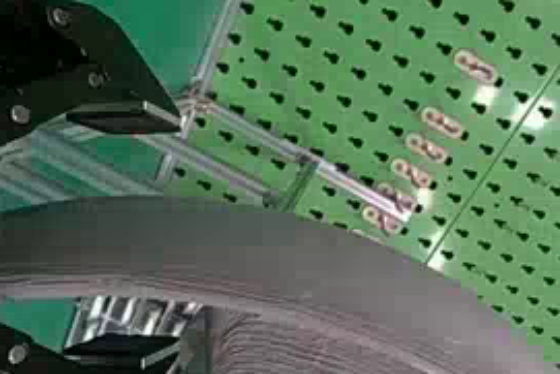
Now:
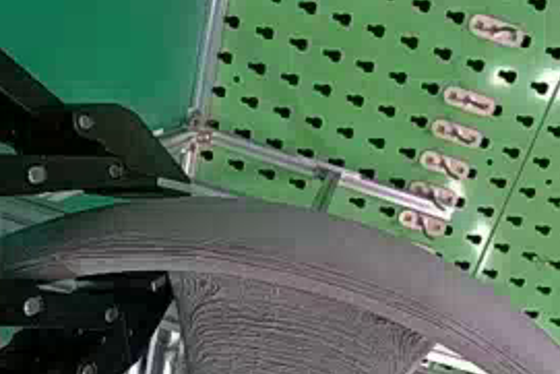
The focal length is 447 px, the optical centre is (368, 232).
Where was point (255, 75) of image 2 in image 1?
[258, 60]
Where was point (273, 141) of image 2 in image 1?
[263, 122]
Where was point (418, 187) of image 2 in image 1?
[384, 187]
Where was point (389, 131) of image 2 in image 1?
[368, 134]
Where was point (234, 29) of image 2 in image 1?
[247, 15]
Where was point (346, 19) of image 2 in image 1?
[348, 29]
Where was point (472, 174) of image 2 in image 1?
[432, 186]
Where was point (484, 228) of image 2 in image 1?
[435, 234]
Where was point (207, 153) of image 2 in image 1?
[201, 120]
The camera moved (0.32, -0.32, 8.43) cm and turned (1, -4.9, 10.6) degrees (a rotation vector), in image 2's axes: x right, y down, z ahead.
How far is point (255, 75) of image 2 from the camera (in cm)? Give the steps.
Same point in image 1: (258, 60)
Lens distortion: small
With the camera's turn undone = (258, 60) rotated by (-1, 4.9, -10.6) degrees = (270, 91)
Disparity in y = 91 - 75 = 16 px
Pixels from centre = 91 - 232 = -141 px
Depth = (focal length · move down - pixels from centre · move ahead) / disparity = (447 · (-0.32) - (-141) · 8.43) / 16 = (-143.04 - (-1188.63)) / 16 = 1045.59 / 16 = 65.3 cm
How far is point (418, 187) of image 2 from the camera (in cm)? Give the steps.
Same point in image 1: (384, 187)
Lens distortion: small
With the camera's turn undone = (384, 187) rotated by (-1, 4.9, -10.6) degrees = (414, 189)
Disparity in x = 414 - 418 = -4 px, too small to triangulate
Depth ≈ 70.1 cm
